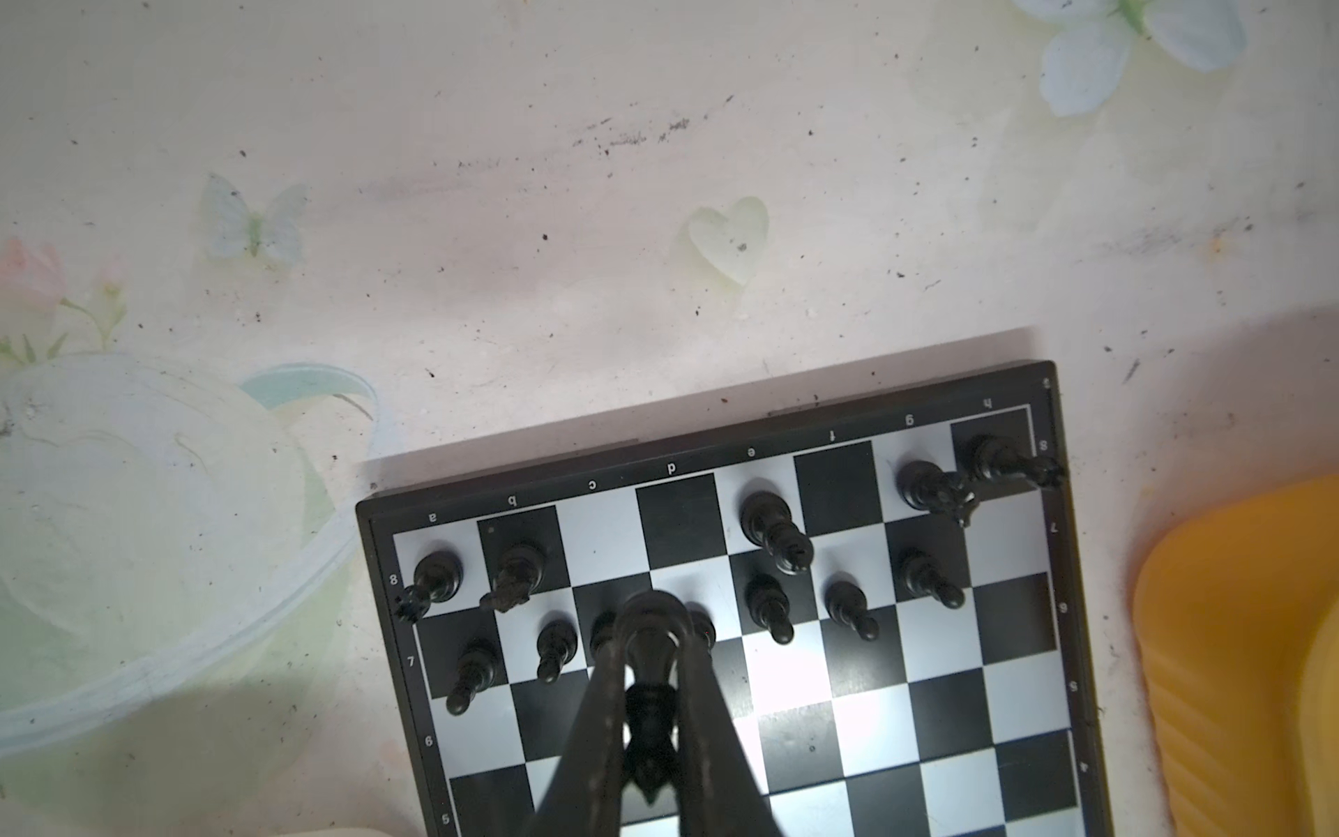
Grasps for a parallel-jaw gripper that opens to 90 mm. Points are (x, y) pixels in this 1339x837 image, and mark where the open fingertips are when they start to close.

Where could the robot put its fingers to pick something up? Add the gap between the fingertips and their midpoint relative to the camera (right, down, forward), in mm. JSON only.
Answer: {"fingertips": [[866, 564], [983, 591]], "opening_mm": 48, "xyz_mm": [106, 64, 183]}

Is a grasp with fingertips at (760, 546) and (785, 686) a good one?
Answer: No

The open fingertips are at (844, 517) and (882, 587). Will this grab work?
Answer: No

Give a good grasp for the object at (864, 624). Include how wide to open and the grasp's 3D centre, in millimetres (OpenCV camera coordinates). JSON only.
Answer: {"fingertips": [[822, 561], [873, 648]], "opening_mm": 39, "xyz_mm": [76, 74, 183]}

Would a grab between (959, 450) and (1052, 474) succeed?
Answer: Yes

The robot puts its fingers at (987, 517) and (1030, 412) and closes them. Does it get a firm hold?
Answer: Yes

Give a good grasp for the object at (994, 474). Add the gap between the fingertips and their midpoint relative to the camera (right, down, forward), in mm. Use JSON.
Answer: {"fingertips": [[978, 534], [1030, 389]], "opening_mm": 55, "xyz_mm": [134, 21, 180]}

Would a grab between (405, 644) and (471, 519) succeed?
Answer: Yes

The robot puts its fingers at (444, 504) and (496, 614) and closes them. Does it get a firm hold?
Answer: No

